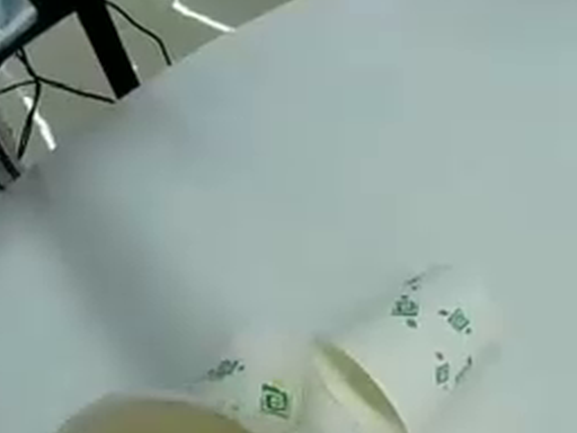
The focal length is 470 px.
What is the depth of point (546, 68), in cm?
42.4
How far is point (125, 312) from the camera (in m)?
0.302
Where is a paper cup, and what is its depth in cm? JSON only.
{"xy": [393, 366], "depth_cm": 20.4}
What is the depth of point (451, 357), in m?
0.219
